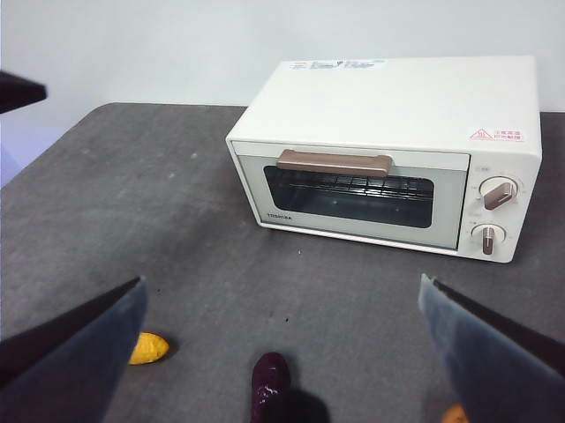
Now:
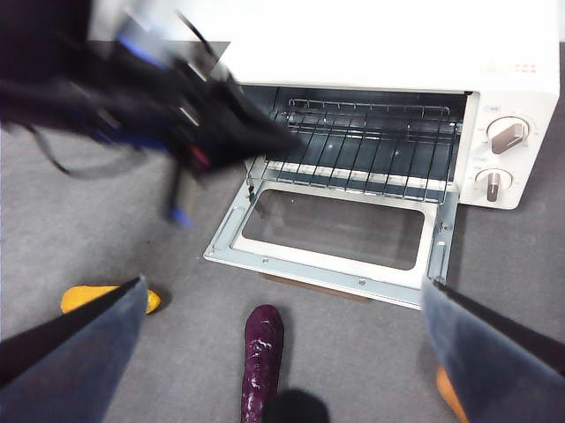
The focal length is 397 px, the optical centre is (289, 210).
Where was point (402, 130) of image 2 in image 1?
[400, 189]
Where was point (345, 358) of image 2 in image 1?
[351, 407]
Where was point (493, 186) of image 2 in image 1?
[488, 240]
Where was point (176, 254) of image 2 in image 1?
[185, 302]
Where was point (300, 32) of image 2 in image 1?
[309, 101]
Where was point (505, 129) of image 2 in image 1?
[496, 188]
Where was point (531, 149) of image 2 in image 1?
[520, 206]
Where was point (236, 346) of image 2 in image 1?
[242, 395]
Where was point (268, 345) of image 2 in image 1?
[275, 392]
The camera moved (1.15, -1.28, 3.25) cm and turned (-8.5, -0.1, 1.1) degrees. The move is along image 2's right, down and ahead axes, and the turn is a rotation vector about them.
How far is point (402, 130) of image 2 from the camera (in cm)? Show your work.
Match in image 1: (400, 189)
Lens distortion: small
With the camera's turn undone = (400, 189) rotated by (8.5, 0.1, -1.1) degrees = (402, 127)
Parallax in y = 127 - 130 = -3 px, too small to triangulate
Depth by eye ~ 56.1 cm
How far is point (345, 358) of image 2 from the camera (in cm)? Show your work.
Match in image 1: (351, 407)
Lens distortion: small
With the camera's turn undone = (351, 407) rotated by (8.5, 0.1, -1.1) degrees = (351, 337)
Parallax in y = 337 - 358 = -21 px
Pixels from centre = 337 - 210 = 127 px
Depth = (focal length * move down - pixels from centre * move ahead) / parallax = (397 * (-1.28) - 127 * 3.25) / (-21) = (-508.16 - 412.75) / (-21) = -920.91 / (-21) = 43.9 cm
